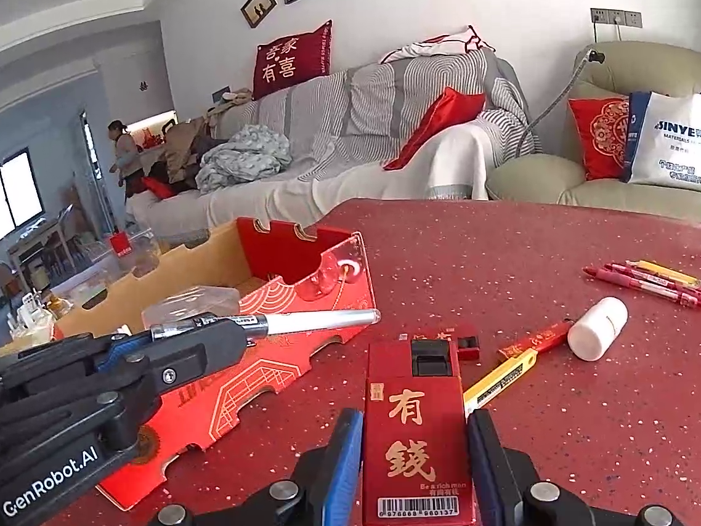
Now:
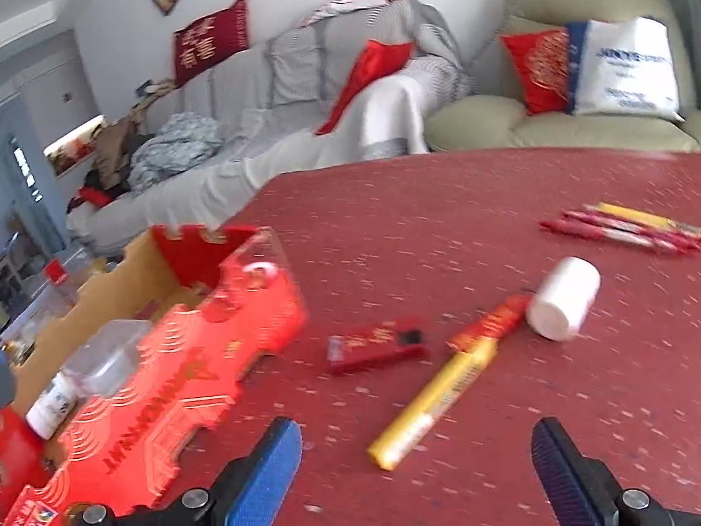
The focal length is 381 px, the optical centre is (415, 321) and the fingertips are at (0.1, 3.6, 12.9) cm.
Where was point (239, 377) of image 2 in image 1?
[311, 354]
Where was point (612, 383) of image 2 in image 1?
[631, 398]
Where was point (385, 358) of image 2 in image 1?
[445, 355]
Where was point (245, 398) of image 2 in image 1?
[312, 372]
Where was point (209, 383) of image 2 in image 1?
[286, 351]
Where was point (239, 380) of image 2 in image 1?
[311, 356]
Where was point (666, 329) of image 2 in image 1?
[681, 363]
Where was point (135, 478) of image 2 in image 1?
[200, 420]
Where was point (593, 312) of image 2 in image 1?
[621, 343]
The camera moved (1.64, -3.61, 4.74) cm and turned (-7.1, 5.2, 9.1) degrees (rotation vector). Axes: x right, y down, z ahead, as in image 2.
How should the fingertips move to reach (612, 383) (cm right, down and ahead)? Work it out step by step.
Match in image 1: (631, 398)
Lens distortion: large, but it mostly cancels out here
With the camera's turn undone = (631, 398) rotated by (7.1, -5.2, -9.1) degrees = (591, 317)
Parallax in y = 317 − 383 = -66 px
Pixels from centre = 317 − 321 = -4 px
Depth = (focal length × move down − pixels from centre × move ahead) / parallax = (381 × (-3.61) − (-4) × 4.74) / (-66) = (-1375.41 − (-18.96)) / (-66) = -1356.45 / (-66) = 20.6 cm
Right of the camera ≈ 11.9 cm
Down from the camera ≈ 3.7 cm
Offset = (right, down, depth) − fingertips = (11.9, 3.7, 20.6) − (0.1, 3.6, 12.9) = (11.8, 0.1, 7.7) cm
Between the fingers? no
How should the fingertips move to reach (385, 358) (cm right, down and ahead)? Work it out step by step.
Match in image 1: (445, 355)
Lens distortion: small
With the camera's turn undone = (445, 355) rotated by (7.1, -5.2, -9.1) degrees = (412, 305)
Parallax in y = 305 − 358 = -53 px
Pixels from centre = 305 − 321 = -16 px
Depth = (focal length × move down − pixels from centre × move ahead) / parallax = (381 × (-3.61) − (-16) × 4.74) / (-53) = (-1375.41 − (-75.84)) / (-53) = -1299.57 / (-53) = 24.5 cm
Right of the camera = (x − centre x) × depth / focal length = (385 − 415) × 24.5 / 381 = -1.9 cm
Down from the camera = (y − centre y) × depth / focal length = (358 − 321) × 24.5 / 381 = 2.4 cm
Offset = (right, down, depth) − fingertips = (-1.9, 2.4, 24.5) − (0.1, 3.6, 12.9) = (-2.0, -1.2, 11.6) cm
Between the fingers? no
